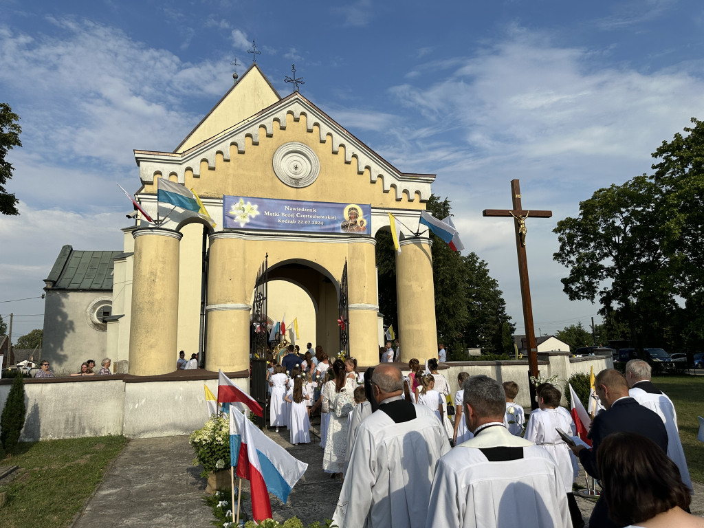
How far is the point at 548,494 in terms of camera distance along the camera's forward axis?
276 centimetres

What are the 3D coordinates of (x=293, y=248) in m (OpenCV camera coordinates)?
(-1.87, -0.49, 15.62)

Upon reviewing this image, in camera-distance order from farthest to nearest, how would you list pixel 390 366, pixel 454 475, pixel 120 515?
pixel 120 515
pixel 390 366
pixel 454 475

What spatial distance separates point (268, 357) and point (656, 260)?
25.5 metres

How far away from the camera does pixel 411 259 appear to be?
16.4 meters

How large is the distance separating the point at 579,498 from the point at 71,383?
11.4 meters

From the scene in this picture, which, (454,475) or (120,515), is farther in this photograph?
(120,515)

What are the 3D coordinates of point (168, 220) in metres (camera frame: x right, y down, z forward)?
(-5.21, -1.24, 13.96)

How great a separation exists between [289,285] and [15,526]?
2176cm

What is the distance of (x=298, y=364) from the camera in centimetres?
1340

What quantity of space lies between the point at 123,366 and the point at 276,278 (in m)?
8.76

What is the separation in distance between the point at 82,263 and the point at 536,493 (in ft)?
130

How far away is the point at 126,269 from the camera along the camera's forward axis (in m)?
26.9

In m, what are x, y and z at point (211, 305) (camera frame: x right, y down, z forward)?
(-4.11, 1.22, 14.36)

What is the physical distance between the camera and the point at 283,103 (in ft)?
52.1

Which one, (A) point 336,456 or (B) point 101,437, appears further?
(B) point 101,437

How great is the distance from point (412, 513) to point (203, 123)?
2419 centimetres

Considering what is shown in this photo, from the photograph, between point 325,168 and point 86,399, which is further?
point 325,168

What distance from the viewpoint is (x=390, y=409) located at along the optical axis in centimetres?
384

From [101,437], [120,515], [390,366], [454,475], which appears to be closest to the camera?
[454,475]

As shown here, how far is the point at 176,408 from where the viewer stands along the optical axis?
12.6 metres

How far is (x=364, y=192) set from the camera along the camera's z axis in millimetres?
16391

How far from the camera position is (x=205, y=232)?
1756 centimetres
